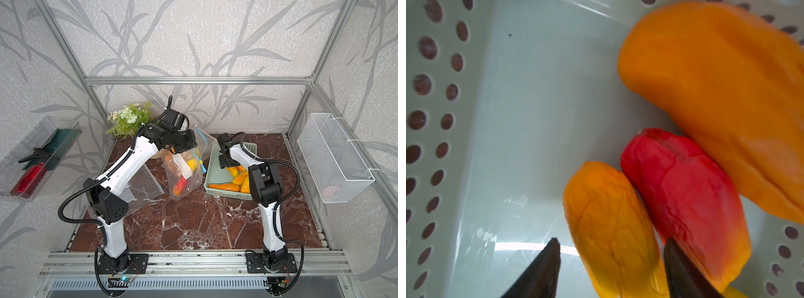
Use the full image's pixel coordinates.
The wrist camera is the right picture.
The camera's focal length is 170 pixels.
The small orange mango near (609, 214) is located 2.6 centimetres from the end effector's fingertips.
